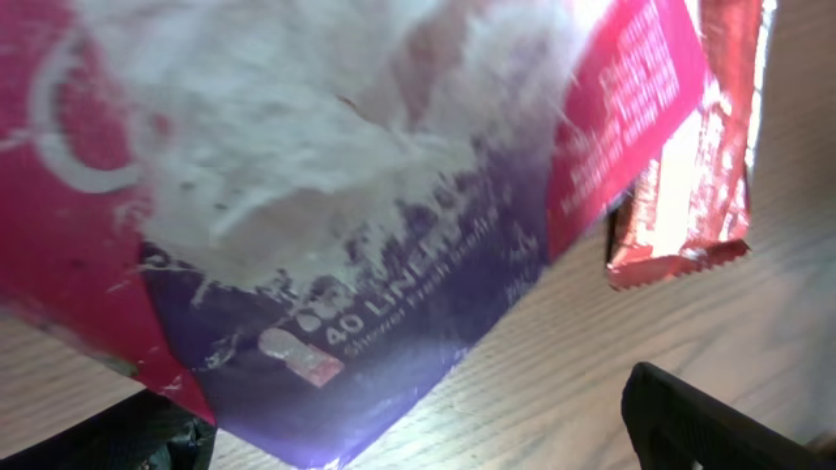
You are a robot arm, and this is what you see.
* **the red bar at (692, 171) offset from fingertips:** Right by 8.6 cm, up by 3.2 cm, forward by 5.7 cm
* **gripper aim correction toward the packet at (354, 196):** Left by 0.9 cm, up by 5.0 cm
